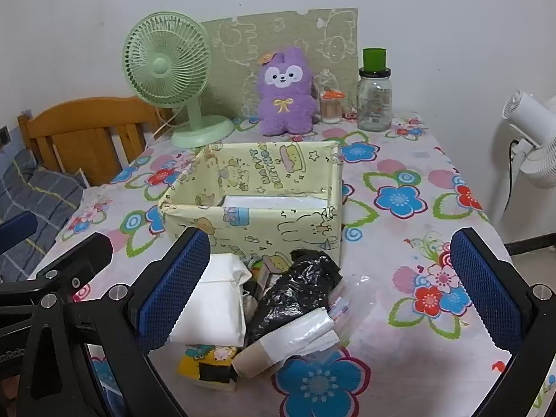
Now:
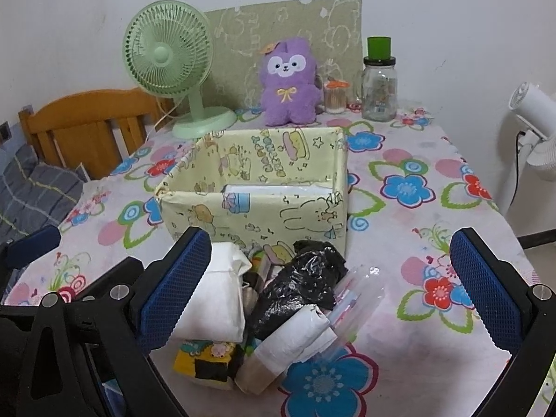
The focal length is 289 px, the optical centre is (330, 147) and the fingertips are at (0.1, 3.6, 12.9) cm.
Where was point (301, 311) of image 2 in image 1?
[298, 317]
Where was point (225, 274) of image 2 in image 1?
[226, 284]
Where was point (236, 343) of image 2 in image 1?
[238, 348]
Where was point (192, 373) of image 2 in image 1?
[197, 376]
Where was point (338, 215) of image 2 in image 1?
[332, 228]
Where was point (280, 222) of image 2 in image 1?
[278, 234]
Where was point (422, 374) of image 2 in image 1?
[413, 376]
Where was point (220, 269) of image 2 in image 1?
[222, 278]
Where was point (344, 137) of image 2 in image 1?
[339, 151]
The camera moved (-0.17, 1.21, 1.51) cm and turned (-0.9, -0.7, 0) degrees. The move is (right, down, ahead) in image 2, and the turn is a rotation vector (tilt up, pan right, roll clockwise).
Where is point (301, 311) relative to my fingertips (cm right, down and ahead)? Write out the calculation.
Same point in image 1: (298, 317)
Lens distortion: too large to triangulate
Estimated depth ≈ 19.5 cm
Right of the camera ≈ -2.2 cm
Down from the camera ≈ 12.6 cm
Offset = (right, down, depth) - fingertips = (-2.2, 12.6, 19.5) - (0.1, 3.6, 12.9) = (-2.3, 9.0, 6.6) cm
Would closing now pinch that exact spot? no
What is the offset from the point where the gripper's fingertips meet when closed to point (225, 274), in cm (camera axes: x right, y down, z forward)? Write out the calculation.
Same point in image 1: (226, 284)
Lens distortion: too large to triangulate
Estimated depth ≈ 21.6 cm
Right of the camera ≈ -8.8 cm
Down from the camera ≈ 10.7 cm
Offset = (right, down, depth) - fingertips = (-8.8, 10.7, 21.6) - (0.1, 3.6, 12.9) = (-8.9, 7.1, 8.7) cm
Would closing now pinch that exact spot? no
